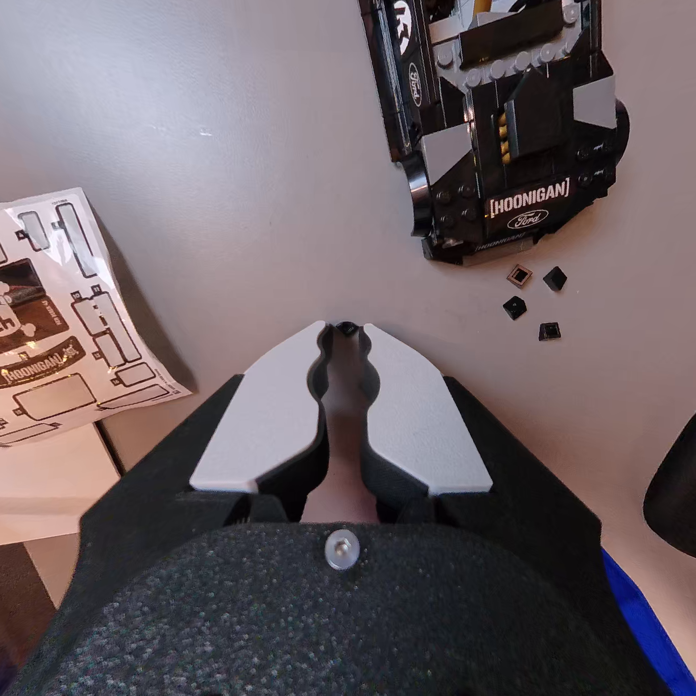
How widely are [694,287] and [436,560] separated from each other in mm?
194

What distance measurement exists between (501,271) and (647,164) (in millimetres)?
73

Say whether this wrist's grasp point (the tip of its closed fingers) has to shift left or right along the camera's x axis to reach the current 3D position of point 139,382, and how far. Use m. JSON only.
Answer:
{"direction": "left", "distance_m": 0.097}

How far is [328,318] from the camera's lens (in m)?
0.144

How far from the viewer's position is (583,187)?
0.103 m

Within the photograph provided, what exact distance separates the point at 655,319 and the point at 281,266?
18.9 cm

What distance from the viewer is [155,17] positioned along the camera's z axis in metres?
0.108

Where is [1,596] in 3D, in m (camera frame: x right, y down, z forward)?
(-0.228, 0.163, 0.192)

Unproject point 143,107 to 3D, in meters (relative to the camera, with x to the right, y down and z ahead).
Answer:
(-0.081, -0.096, 0.116)

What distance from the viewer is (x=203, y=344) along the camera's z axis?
0.146 metres

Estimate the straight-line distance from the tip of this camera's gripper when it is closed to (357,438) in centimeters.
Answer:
6.4

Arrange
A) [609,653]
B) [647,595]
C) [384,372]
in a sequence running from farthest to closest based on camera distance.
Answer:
1. [647,595]
2. [384,372]
3. [609,653]

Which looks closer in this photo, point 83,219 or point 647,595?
point 83,219

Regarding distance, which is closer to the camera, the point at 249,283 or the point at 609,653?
the point at 609,653

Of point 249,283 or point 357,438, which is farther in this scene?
point 357,438

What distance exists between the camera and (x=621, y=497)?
0.182 meters

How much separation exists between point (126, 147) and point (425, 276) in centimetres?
13.8

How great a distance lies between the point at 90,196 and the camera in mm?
124

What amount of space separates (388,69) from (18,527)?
0.985ft

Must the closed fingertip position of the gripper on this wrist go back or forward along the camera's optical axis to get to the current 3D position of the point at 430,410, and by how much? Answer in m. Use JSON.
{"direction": "back", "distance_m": 0.062}

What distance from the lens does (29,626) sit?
0.201 metres

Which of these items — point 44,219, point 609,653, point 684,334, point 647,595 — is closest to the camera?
point 609,653

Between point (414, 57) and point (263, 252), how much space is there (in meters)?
0.088

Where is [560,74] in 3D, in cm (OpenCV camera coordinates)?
(6.7, -8.5, 9.1)

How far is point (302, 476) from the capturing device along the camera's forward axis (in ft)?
0.228

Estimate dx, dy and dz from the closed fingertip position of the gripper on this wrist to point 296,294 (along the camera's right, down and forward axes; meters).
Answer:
(-0.024, -0.016, -0.003)

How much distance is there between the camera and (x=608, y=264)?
0.139 m
